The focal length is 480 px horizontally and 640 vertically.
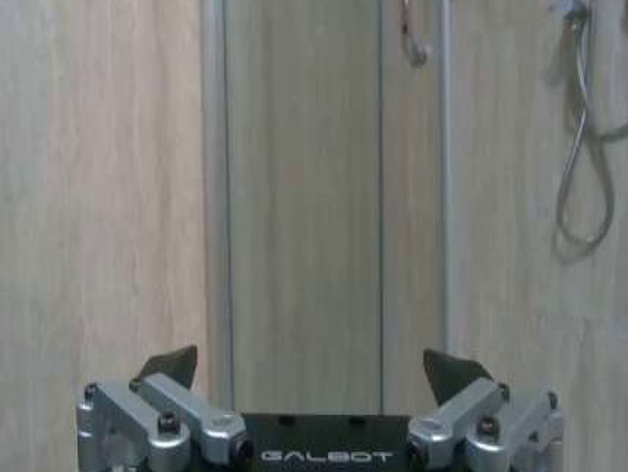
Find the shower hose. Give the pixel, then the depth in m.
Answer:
(581, 96), 1.242 m

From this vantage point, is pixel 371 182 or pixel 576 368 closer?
pixel 371 182

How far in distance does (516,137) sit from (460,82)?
0.623 ft

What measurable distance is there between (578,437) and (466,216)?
0.506 m

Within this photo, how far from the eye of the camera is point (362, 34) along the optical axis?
2.193ft

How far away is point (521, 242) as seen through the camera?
134.0 cm

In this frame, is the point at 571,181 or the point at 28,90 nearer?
the point at 28,90

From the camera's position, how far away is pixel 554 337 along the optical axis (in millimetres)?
1289

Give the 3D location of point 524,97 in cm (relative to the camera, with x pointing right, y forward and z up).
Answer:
(57.4, 133.5, 28.6)

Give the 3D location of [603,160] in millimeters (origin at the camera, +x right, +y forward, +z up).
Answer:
(710, 1214, 141)

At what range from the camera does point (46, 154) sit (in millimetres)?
701

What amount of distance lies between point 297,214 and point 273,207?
5.9 centimetres

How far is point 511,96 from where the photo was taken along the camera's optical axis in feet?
4.457

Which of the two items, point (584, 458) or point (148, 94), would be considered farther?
point (584, 458)

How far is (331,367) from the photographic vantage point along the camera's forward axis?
741 mm

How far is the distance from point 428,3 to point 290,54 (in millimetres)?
233

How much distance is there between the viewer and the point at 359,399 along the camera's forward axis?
2.317 feet

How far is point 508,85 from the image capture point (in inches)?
53.71
